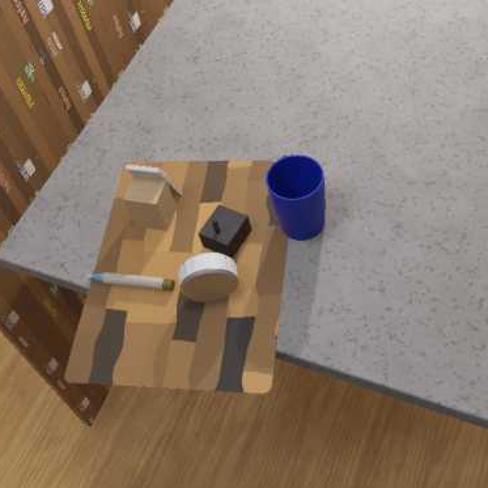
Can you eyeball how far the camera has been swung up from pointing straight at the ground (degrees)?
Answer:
36
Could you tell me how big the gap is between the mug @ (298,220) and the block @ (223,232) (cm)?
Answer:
4
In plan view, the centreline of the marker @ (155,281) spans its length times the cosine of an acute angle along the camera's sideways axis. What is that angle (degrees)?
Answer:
13
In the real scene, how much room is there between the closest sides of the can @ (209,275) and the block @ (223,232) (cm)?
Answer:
3
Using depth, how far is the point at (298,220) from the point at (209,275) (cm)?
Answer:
16
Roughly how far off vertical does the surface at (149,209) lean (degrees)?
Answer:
1
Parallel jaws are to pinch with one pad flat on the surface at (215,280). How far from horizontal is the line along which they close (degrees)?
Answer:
0
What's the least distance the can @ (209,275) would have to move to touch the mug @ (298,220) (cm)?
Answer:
10
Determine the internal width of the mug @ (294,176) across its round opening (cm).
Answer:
8
